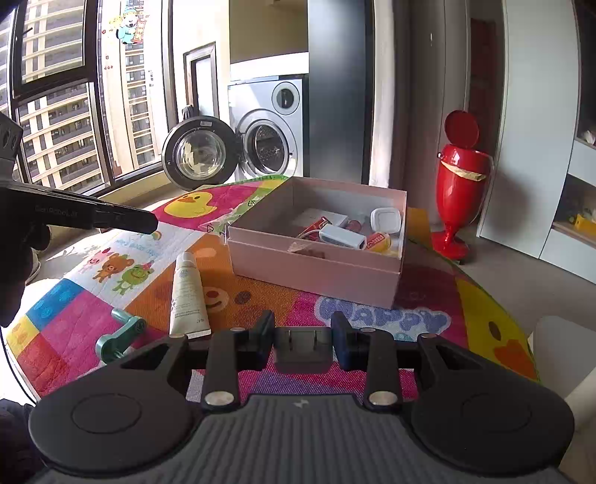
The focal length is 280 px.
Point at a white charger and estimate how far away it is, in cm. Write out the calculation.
Pixel: (332, 234)
Endpoints: (320, 230), (365, 245)
Apparent size = √((365 - 320)² + (245 - 230)²) = 47 px
Real size ≈ 6.1 cm
Distance from the camera = focal length · real size / apparent size = 280 · 6.1 / 47 = 36.3 cm
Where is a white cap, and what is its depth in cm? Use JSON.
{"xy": [187, 259], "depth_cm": 32.8}
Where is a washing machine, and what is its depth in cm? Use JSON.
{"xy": [268, 108], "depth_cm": 140.0}
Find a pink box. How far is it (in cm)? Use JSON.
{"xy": [261, 237], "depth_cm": 30.0}
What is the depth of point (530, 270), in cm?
115.1
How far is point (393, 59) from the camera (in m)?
0.91
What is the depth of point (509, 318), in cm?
29.5
